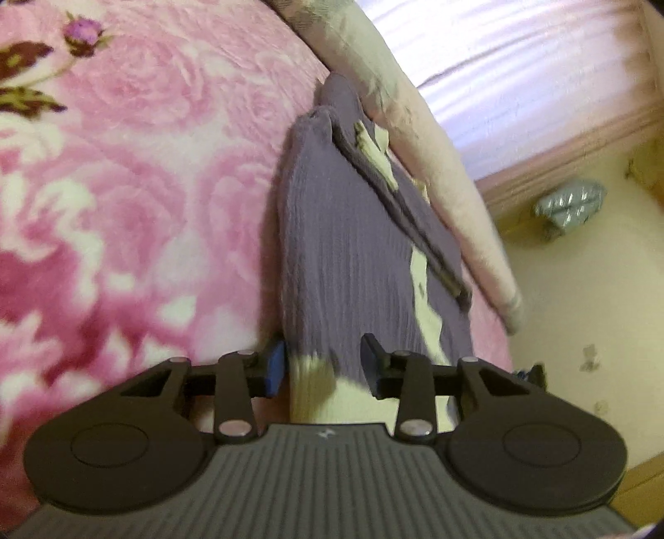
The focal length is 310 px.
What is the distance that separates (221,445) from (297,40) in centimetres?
58.1

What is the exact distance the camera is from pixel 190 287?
12.6 cm

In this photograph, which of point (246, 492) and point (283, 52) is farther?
point (283, 52)

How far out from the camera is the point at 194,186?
5.86 inches

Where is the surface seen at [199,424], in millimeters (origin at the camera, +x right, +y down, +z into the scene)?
(-48, 61, 97)

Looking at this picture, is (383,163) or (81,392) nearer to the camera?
(81,392)

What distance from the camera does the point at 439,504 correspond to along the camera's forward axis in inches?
1.44

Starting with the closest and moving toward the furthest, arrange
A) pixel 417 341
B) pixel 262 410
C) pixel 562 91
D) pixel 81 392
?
pixel 81 392 < pixel 262 410 < pixel 417 341 < pixel 562 91

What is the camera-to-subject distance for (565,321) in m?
1.638

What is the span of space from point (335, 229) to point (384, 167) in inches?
8.23

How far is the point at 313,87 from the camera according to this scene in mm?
393

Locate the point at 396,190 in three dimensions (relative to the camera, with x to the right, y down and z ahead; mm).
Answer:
(94, -95, 401)

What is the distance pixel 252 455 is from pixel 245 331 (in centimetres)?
9.4

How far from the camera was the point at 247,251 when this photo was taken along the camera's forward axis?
0.539ft

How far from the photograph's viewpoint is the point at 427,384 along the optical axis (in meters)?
0.078

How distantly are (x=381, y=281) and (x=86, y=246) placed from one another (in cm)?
22.1

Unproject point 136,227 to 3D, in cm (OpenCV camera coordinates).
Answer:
(-8.1, -1.4, 11.2)

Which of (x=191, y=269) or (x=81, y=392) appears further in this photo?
(x=191, y=269)

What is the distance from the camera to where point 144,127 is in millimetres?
132

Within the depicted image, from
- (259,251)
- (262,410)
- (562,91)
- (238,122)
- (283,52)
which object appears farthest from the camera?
(562,91)

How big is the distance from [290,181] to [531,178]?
231.3cm

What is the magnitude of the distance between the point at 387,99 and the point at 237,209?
1.679ft

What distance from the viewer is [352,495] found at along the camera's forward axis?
0.134 feet
